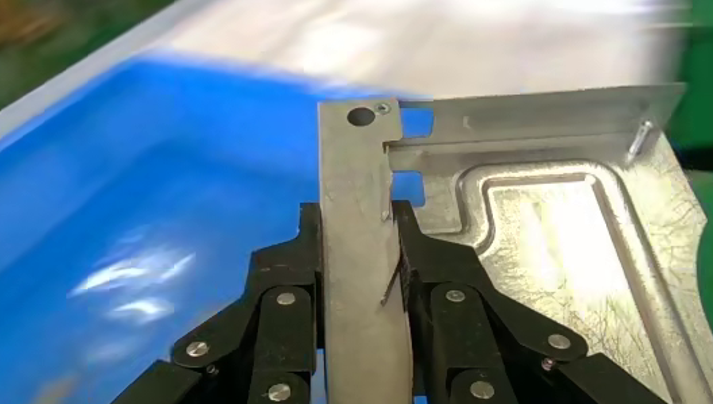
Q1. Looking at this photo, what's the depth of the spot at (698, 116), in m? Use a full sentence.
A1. From the viewpoint of this photo, the spot at (698, 116) is 1.298 m away.

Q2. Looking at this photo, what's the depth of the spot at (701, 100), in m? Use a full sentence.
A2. From the viewpoint of this photo, the spot at (701, 100) is 1.275 m away.

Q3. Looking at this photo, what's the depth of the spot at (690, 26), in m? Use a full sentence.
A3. From the viewpoint of this photo, the spot at (690, 26) is 1.197 m away.

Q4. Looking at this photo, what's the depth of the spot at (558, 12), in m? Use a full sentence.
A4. From the viewpoint of this photo, the spot at (558, 12) is 0.600 m away.

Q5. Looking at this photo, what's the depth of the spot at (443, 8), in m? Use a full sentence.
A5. From the viewpoint of this photo, the spot at (443, 8) is 0.643 m away.

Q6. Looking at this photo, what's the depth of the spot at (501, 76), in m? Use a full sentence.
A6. From the viewpoint of this photo, the spot at (501, 76) is 0.523 m away.

